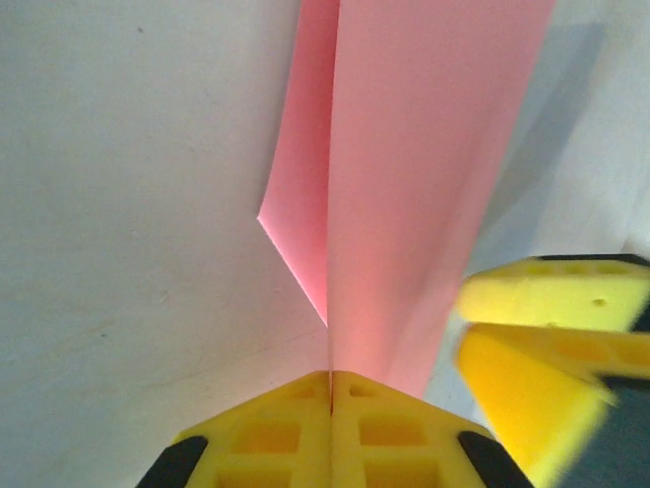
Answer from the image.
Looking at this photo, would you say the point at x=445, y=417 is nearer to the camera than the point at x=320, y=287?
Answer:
Yes.
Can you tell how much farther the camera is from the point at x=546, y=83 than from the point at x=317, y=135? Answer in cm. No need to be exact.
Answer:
8 cm.
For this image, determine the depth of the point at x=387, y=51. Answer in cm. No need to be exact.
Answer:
9 cm.
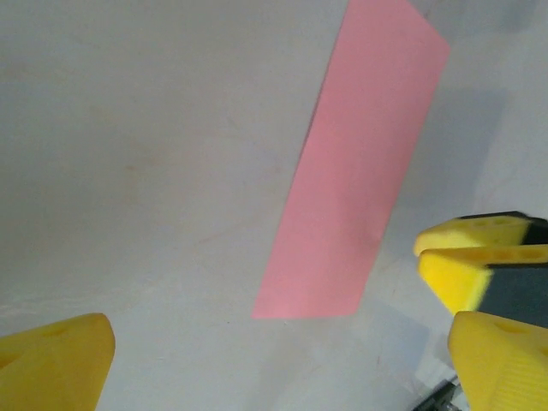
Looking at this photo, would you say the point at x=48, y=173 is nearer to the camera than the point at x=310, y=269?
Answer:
Yes.
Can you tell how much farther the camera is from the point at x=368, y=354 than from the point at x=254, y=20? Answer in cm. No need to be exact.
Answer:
16 cm.
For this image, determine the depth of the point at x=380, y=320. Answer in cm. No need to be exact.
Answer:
30 cm.
